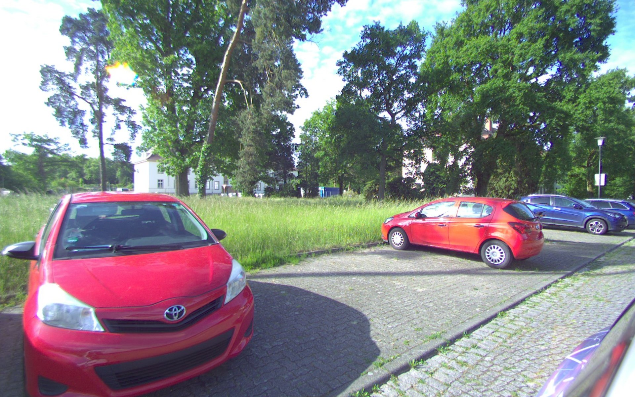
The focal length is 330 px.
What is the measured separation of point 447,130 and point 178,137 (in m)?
24.2

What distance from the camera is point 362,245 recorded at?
902cm

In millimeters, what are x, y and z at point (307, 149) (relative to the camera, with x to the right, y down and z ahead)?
(-984, -6976, 52464)

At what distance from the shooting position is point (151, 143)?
2734cm

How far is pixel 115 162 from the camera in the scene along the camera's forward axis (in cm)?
3756

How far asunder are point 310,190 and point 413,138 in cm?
2827

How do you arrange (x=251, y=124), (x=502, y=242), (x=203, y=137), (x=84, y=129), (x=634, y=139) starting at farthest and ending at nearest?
(x=634, y=139) → (x=84, y=129) → (x=203, y=137) → (x=251, y=124) → (x=502, y=242)

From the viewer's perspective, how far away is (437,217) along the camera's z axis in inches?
322

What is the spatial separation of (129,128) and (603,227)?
43450 millimetres

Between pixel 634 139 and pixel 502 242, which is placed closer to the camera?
pixel 502 242

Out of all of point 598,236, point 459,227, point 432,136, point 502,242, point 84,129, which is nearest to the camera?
point 502,242

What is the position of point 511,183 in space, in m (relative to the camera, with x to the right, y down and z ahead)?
(29.89, -1.64, 49.47)

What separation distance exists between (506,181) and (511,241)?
50.3 meters

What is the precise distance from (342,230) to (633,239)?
11221 mm

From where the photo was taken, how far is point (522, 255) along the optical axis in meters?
6.84

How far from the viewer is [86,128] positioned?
127 feet

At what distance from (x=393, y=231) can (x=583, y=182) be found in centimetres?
6919

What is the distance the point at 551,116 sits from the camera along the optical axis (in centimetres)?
2968

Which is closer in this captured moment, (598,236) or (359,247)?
(359,247)

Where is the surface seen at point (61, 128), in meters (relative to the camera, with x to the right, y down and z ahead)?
(-28.57, -7.28, 37.30)

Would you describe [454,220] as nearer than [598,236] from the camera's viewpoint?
Yes

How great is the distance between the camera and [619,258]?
26.7ft

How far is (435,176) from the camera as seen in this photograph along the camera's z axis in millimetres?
55839
